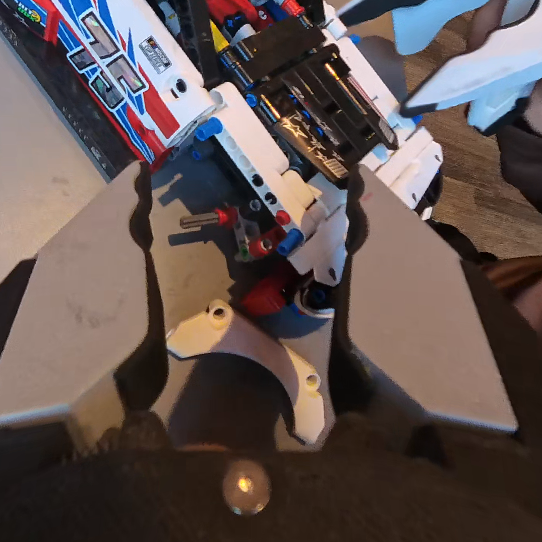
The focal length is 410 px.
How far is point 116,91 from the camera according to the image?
0.138 m

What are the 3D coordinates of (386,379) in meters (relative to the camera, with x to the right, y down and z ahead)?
(0.018, 0.017, 0.071)

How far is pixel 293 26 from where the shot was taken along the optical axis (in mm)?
153

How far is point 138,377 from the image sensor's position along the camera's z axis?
0.240 feet

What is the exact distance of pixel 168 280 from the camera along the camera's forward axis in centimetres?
16.2

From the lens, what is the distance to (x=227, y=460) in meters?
0.057

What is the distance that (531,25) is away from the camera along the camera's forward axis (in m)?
0.165

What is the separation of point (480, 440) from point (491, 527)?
0.044ft

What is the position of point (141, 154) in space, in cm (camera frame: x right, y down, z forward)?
(-5.1, -4.6, 15.1)

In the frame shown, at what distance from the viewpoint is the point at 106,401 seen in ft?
0.224

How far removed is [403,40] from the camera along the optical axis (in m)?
0.227

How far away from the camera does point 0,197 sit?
136 mm

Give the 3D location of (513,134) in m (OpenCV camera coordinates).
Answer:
(0.173, -0.100, 0.288)
